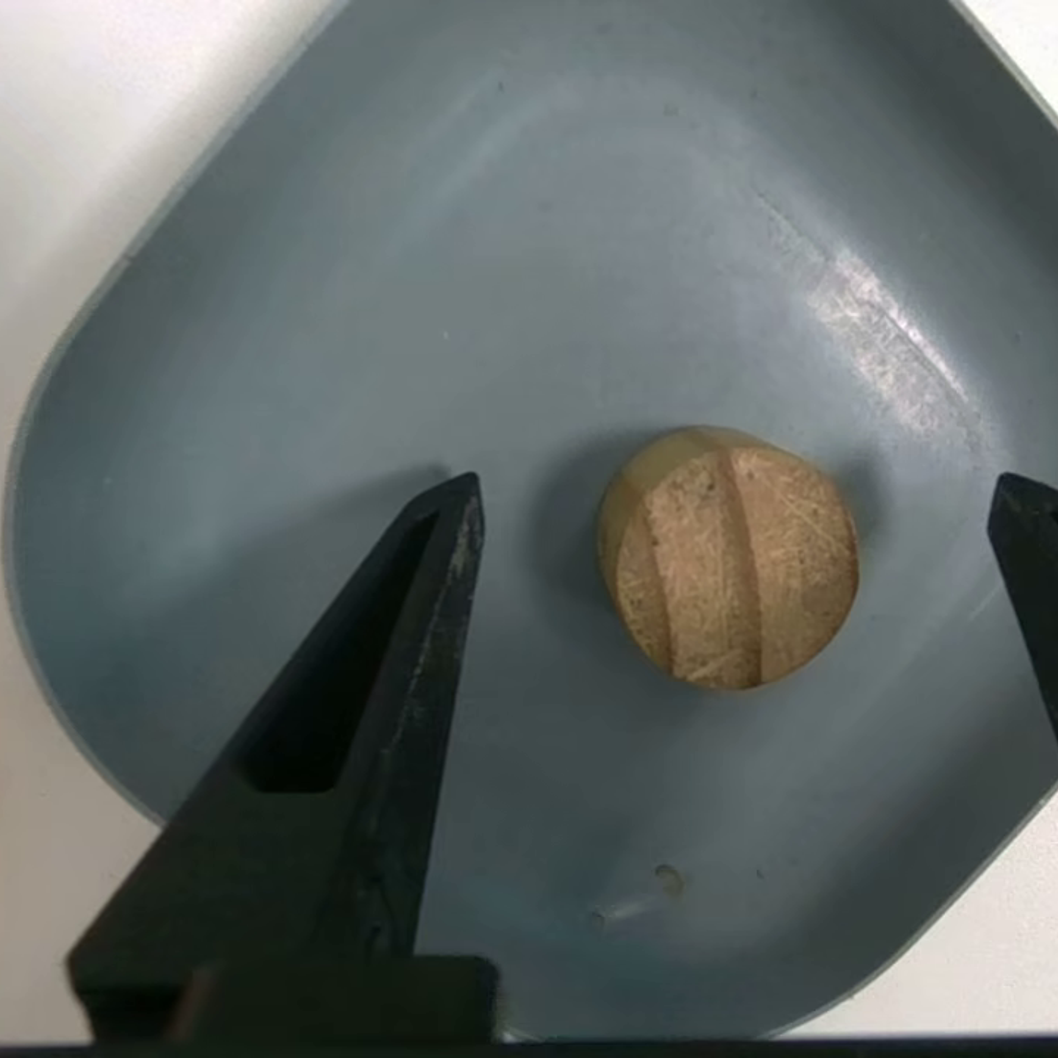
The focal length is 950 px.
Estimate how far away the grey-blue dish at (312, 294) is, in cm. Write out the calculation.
True size ≈ 13.8 cm
Edges: (231, 134), (1028, 816)
Size in the image = √((1028 − 231)² + (816 − 134)²) = 1049 px
Depth = focal length × true size / size in the image = 950 × 13.8 / 1049 = 12.5 cm
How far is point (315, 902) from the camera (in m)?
0.065
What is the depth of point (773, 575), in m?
0.112
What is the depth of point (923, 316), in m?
0.136
